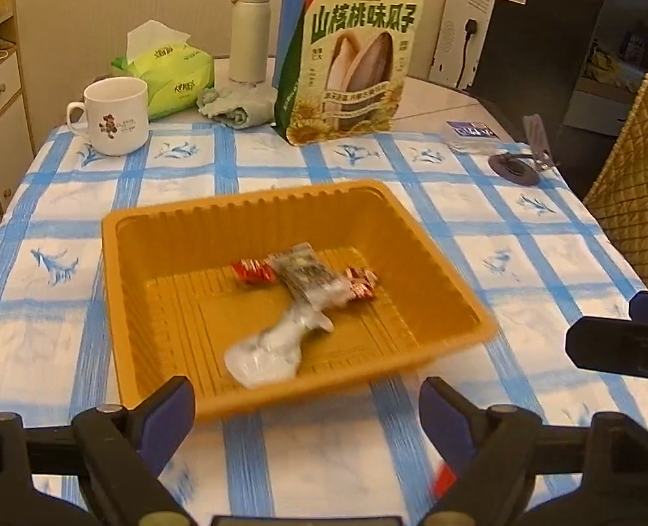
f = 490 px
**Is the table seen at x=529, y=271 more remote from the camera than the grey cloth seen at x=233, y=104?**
No.

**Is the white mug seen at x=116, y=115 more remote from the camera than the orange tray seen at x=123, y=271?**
Yes.

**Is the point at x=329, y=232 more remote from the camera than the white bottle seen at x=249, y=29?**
No.

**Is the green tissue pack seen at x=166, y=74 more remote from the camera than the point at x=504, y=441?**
Yes.

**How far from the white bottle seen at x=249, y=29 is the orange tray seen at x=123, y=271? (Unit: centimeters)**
55.8

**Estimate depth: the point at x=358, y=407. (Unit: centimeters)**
36.7

